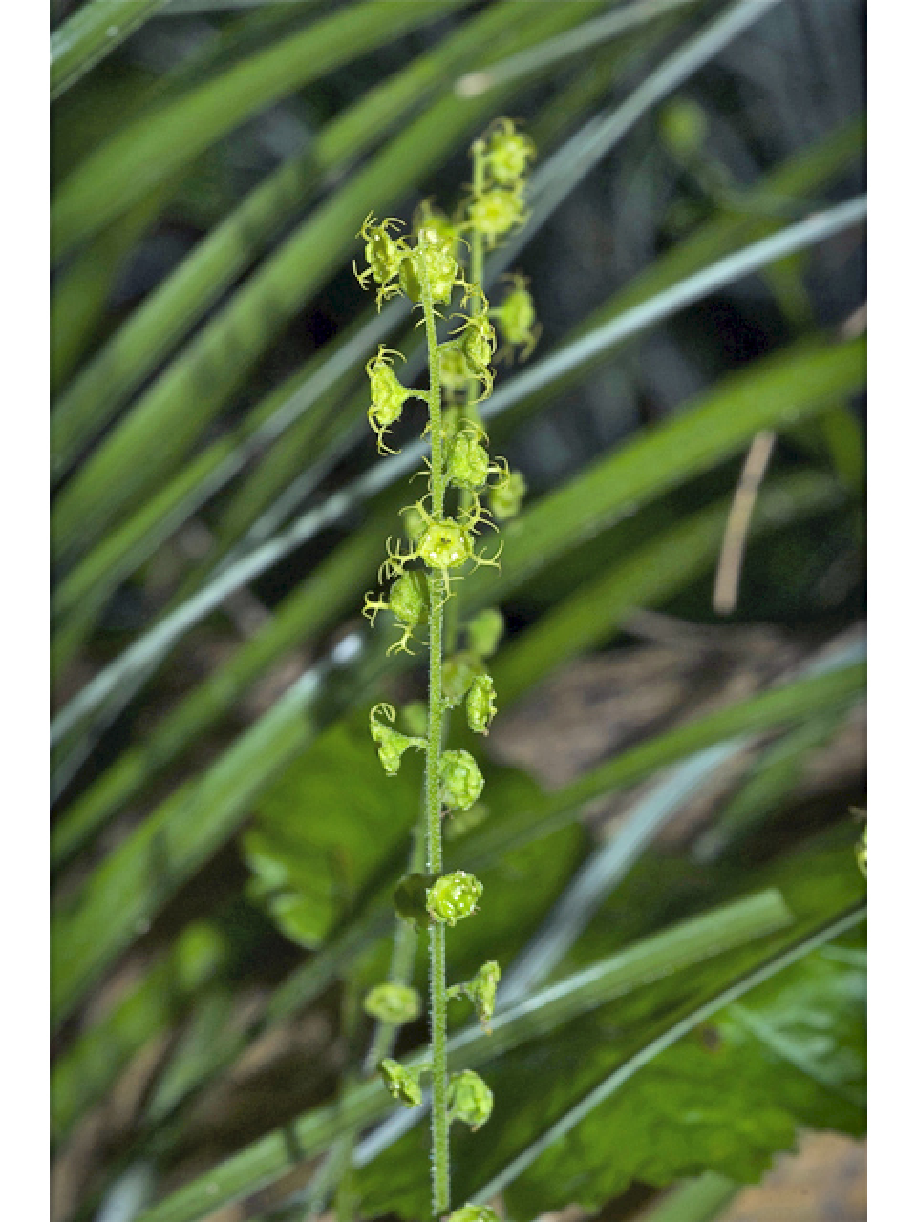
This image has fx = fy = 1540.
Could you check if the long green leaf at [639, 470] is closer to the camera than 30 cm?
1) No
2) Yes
2
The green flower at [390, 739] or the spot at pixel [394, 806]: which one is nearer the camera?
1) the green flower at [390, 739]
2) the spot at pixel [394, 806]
1
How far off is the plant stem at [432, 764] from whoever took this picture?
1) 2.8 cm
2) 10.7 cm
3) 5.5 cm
2
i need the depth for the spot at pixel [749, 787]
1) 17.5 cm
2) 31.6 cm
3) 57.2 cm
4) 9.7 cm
1
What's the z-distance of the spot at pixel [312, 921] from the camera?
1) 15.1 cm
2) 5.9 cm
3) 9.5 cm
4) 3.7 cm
1
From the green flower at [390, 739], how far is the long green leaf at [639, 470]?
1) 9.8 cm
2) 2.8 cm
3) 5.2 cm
3
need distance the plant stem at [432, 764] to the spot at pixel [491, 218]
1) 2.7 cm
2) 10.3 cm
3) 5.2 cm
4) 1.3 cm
3
